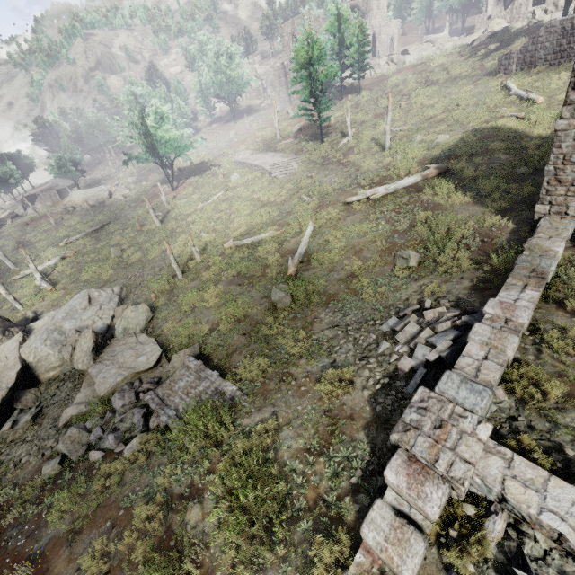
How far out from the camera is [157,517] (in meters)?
6.62

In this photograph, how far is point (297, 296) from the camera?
38.3ft

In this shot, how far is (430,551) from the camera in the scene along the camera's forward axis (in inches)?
180

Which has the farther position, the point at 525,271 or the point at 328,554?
the point at 525,271

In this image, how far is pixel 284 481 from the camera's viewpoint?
6.35m

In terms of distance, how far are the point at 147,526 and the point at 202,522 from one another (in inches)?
48.3

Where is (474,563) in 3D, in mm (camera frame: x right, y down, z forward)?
(2782, 4103, 4270)

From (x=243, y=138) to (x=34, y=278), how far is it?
3548 cm

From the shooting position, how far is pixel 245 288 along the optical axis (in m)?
13.7

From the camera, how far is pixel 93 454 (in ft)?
28.4

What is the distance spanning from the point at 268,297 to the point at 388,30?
72.0 meters

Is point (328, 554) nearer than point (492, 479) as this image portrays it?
No

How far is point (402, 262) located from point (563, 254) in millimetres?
4655

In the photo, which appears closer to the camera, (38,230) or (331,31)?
(331,31)

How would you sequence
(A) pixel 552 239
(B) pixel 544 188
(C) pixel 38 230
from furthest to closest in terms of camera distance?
(C) pixel 38 230
(B) pixel 544 188
(A) pixel 552 239

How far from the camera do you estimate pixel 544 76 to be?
21359mm

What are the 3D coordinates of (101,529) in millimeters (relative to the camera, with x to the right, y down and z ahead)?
(-4386, 5724, 6797)

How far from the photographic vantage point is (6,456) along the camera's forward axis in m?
10.3

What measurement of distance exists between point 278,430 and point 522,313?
21.4 feet

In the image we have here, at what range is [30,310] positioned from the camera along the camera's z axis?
21125 millimetres

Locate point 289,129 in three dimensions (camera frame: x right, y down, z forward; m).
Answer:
(0.31, -22.01, 40.12)

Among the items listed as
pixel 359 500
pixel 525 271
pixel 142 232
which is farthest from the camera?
pixel 142 232

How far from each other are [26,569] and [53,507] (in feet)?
4.48
